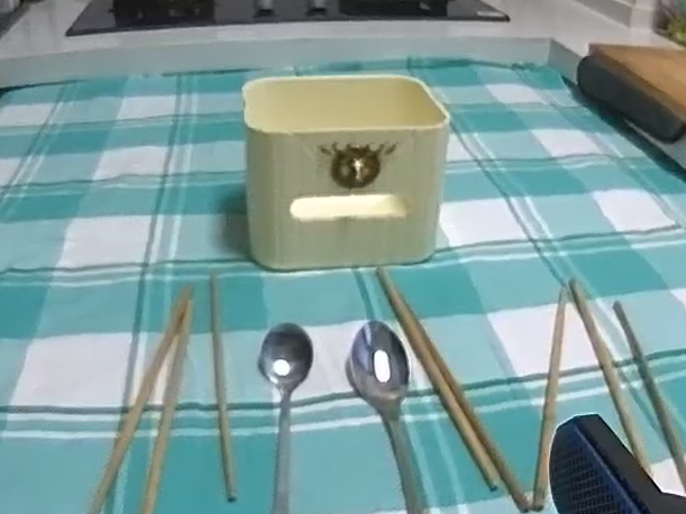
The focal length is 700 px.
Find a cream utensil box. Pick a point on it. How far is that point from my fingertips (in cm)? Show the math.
Where the fingertips would meet: pixel (254, 403), depth ≈ 13.1 cm
Cream utensil box: pixel (339, 155), depth ≈ 52.1 cm
Ahead = object depth − fingertip depth = 52.1 − 13.1 = 39.0 cm
Right of the fingertips ≈ 6.4 cm
Down from the fingertips ≈ -8.6 cm
Distance = √(ahead² + right² + down²) = √(39.0² + 6.4² + (-8.6)²) = 40.4 cm
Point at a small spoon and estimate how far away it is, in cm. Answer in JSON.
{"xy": [283, 363], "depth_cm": 45.4}
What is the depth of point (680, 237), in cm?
59.3
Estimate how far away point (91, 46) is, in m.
1.013
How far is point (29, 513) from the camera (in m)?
0.356
